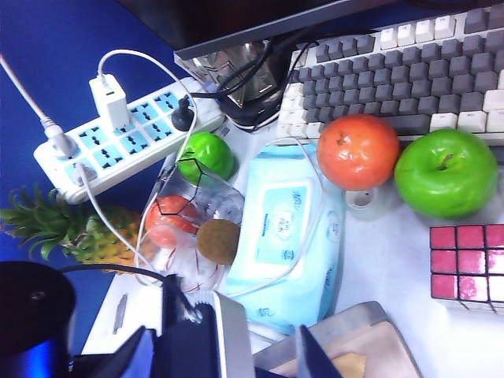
left or right of the jaws: the light blue tissue packet seen at (287, 237) Answer: right
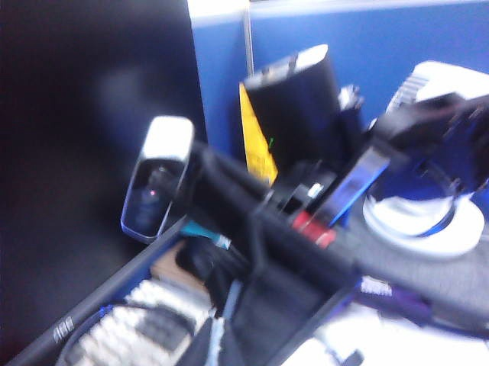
left or right of the jaws: the webcam seen at (157, 178) Answer: left
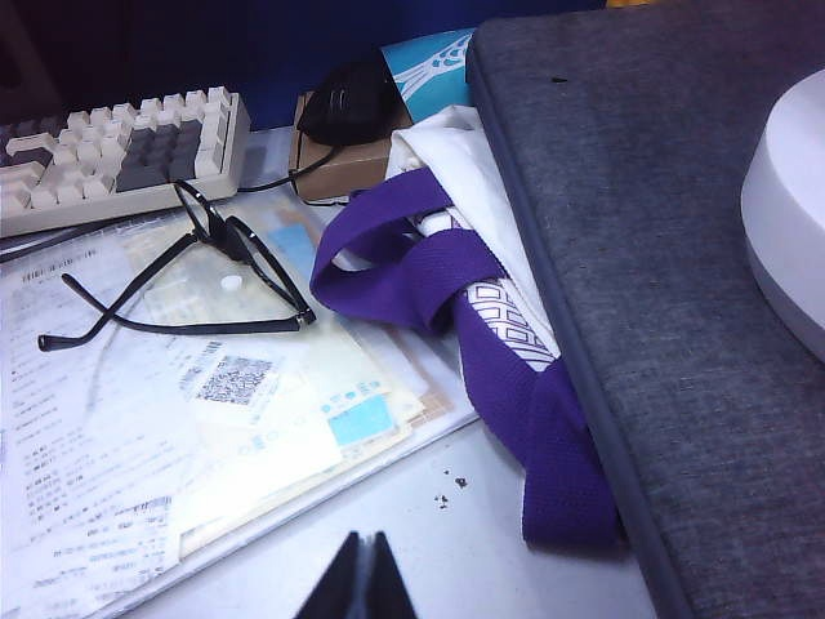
left or right of the jaws: the purple strap seen at (477, 335) Answer: right
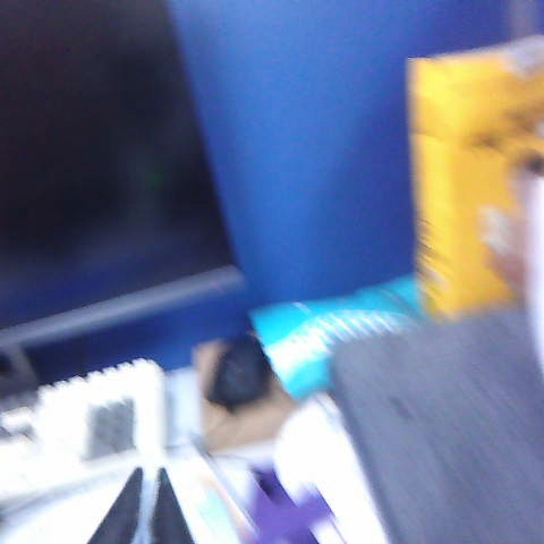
left or right of the jaws: the monitor seen at (9, 170) Answer: left
